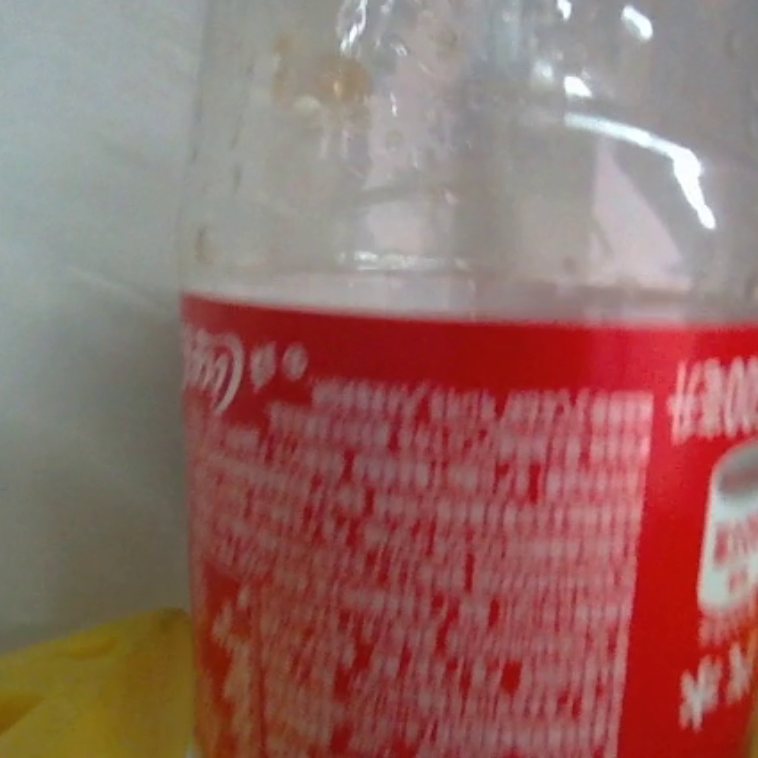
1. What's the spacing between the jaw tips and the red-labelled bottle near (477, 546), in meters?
0.041 meters.
